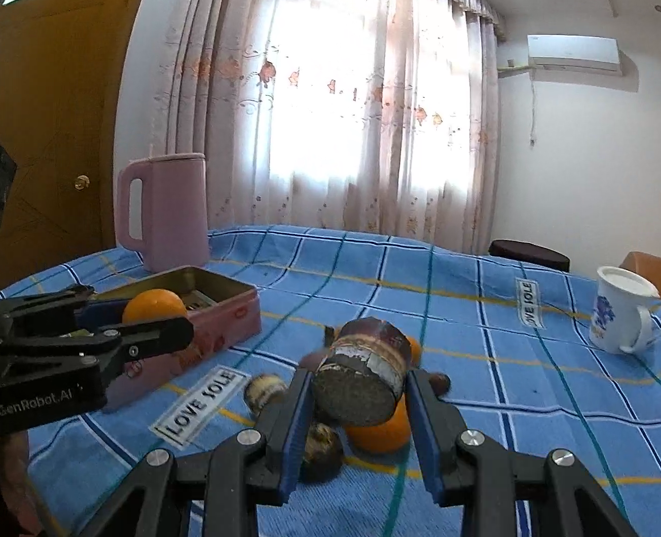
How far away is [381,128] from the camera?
1.438 m

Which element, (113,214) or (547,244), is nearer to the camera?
(113,214)

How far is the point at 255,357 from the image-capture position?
275 mm

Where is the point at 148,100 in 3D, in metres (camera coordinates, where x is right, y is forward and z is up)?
(-0.662, 0.862, 0.618)

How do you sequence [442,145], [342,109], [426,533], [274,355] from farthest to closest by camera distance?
[442,145] → [342,109] → [274,355] → [426,533]

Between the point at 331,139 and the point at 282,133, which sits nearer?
the point at 282,133

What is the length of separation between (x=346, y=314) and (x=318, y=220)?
110.9 cm

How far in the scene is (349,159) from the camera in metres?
1.477

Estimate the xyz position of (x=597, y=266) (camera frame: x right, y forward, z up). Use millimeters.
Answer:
(1985, 1695, 72)

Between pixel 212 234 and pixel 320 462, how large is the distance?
0.595 metres

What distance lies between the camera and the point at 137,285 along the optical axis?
333 mm

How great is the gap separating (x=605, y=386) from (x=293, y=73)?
1.433 m

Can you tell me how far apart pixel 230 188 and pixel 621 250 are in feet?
8.276

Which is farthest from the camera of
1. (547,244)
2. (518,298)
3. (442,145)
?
(547,244)

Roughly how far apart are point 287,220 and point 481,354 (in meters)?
1.167

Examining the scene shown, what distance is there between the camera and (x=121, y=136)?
905mm

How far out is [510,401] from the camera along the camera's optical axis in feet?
0.683

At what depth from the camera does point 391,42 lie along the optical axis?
132.9 cm

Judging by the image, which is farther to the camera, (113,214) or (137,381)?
(113,214)

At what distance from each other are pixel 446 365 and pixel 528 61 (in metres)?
2.834

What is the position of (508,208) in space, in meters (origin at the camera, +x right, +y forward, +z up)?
(1.464, 2.257, 0.535)

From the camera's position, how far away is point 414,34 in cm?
139.7

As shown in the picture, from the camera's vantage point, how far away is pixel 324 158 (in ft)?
4.575
